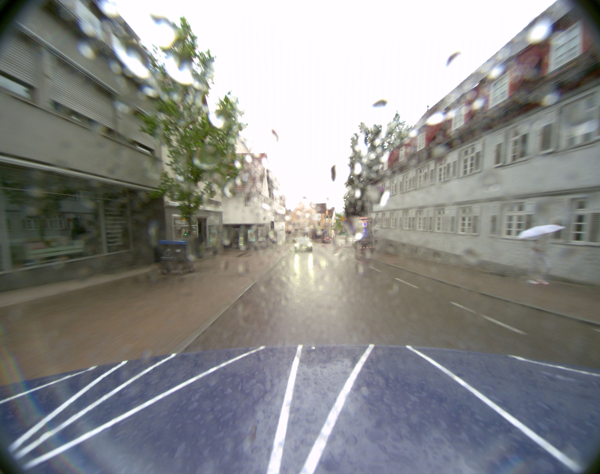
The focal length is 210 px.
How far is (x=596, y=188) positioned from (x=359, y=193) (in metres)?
21.9

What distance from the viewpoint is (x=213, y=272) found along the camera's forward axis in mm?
9356

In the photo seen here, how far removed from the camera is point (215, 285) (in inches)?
278

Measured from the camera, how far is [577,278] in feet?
20.5

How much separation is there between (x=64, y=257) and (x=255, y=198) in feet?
47.8

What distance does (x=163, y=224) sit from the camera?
31.5 ft

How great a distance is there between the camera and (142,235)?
9.61 metres

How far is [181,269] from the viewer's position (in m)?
8.45

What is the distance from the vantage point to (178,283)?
24.0 ft

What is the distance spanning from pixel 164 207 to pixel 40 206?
3.58 meters

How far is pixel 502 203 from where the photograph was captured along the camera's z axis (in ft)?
28.1

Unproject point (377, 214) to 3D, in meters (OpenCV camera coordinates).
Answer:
(8.32, -2.71, 22.83)

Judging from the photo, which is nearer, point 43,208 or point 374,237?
point 43,208

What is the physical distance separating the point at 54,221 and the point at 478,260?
17.2 metres

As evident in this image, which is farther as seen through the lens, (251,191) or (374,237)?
(374,237)

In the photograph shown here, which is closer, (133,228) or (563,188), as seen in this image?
(563,188)

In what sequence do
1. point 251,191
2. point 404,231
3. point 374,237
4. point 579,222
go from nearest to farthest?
point 579,222, point 404,231, point 251,191, point 374,237

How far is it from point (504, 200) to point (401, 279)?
399 inches

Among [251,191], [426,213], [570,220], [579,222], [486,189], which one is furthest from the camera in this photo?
[251,191]

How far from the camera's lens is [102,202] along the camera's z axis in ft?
26.5

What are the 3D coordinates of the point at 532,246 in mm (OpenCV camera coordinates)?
(7040, 214, 6416)

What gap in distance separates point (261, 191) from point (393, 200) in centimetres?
1201

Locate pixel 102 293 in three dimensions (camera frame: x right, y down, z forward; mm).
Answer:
(-5587, 1521, 5919)
